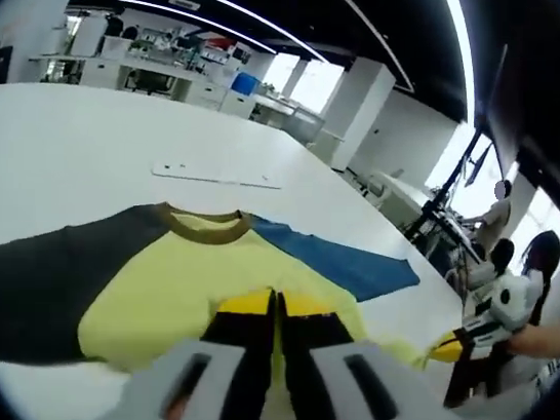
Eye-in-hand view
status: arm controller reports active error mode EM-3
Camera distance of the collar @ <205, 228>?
274 mm
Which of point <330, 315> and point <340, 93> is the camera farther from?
point <340, 93>
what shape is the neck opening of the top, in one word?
round
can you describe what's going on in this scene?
a long-sleeved top with a yellow body, one dark sleeve and one blue sleeve is spread out on a big white table, with yellow-tipped gripper jaws right over it. another gripper is off to the right near some people. behind the table there's a bright office-like room with desks, windows and strip lights on a dark ceiling.
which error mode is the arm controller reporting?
EM-3
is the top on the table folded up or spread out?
spread out flat
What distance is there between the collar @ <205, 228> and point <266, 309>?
210 mm
